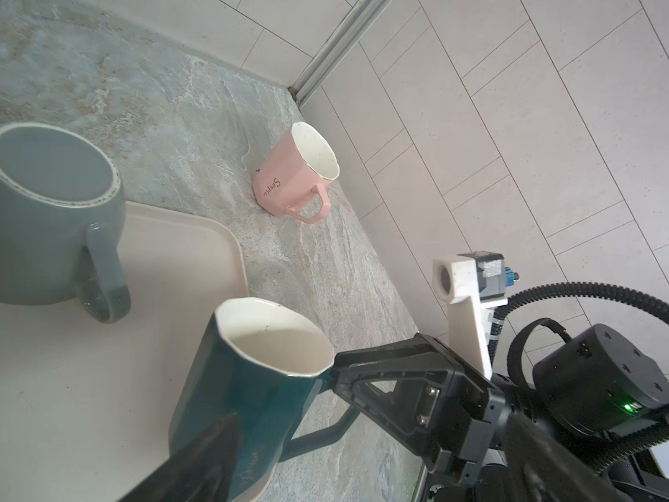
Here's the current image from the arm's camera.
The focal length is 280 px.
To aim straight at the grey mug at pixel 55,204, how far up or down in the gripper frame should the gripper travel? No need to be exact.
0.05 metres up
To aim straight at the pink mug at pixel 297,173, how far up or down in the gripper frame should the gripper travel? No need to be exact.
0.03 metres up
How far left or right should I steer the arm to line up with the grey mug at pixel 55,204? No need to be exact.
0.17 metres left
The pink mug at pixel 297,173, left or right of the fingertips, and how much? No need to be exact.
0.09 metres left
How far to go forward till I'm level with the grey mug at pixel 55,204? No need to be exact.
0.09 metres
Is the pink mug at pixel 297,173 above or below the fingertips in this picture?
above
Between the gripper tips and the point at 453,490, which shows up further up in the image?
the gripper tips
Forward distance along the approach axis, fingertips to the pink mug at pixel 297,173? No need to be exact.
0.31 metres
